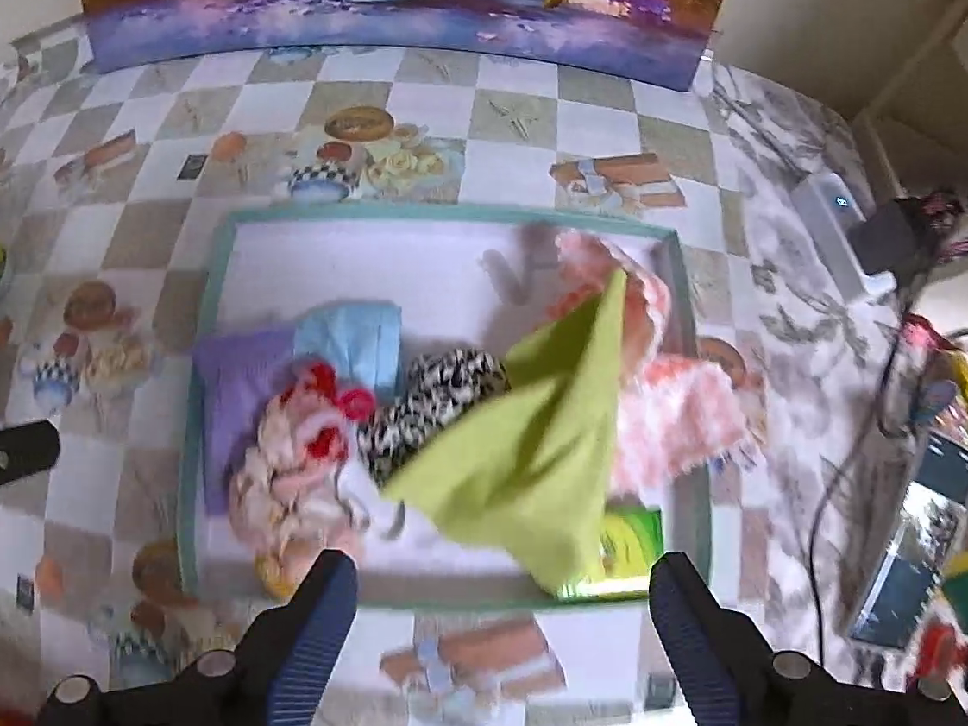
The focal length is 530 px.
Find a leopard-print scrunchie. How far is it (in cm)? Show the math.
Location: (433, 397)
Edge pixels: (360, 452), (490, 353)
Size in pixels = sqrt((490 - 360)^2 + (452 - 353)^2) = 163 px
Actual size ≈ 8.8 cm
Distance from the camera = focal length * actual size / size in pixels = 530 * 8.8 / 163 = 28.6 cm
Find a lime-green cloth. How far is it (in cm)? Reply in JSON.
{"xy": [541, 449], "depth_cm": 25.3}
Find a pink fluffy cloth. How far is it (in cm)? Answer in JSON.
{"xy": [670, 414], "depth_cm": 29.7}
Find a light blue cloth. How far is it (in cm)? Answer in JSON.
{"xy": [355, 341], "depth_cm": 28.9}
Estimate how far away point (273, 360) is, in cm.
27.0
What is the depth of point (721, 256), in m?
0.358
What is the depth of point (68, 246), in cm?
30.5
